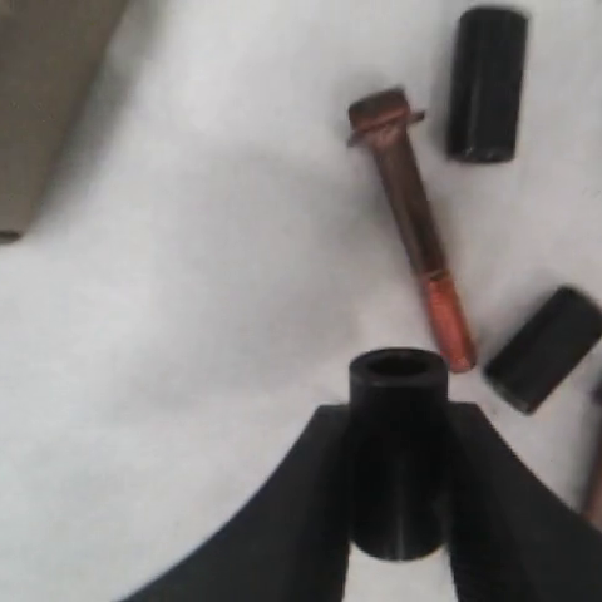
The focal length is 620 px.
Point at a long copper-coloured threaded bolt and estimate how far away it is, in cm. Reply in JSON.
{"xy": [383, 116], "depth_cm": 15.5}
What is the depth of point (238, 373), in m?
0.172
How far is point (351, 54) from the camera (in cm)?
16.5
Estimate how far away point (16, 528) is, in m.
0.164
